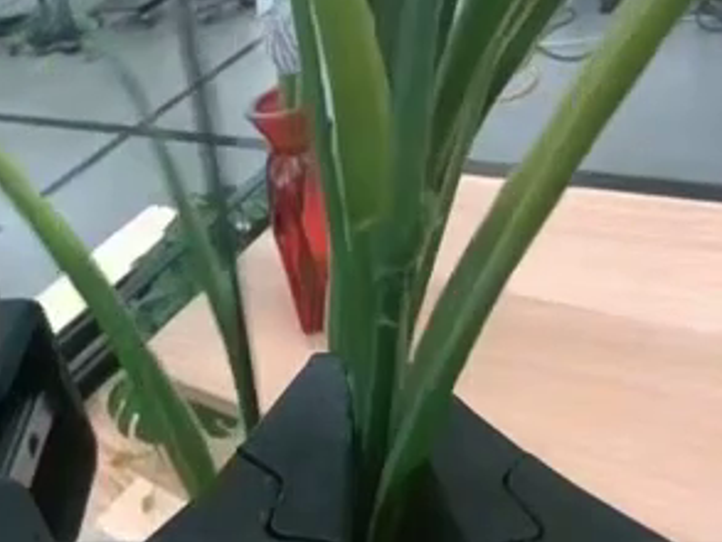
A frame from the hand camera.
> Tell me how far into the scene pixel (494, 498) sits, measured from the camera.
2.7 in
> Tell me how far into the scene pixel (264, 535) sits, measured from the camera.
2.4 in
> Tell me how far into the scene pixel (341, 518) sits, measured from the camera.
2.5 in
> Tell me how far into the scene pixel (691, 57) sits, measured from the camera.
102.1 in
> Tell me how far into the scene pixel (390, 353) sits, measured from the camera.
3.5 in
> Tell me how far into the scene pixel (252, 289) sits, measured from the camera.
16.8 in
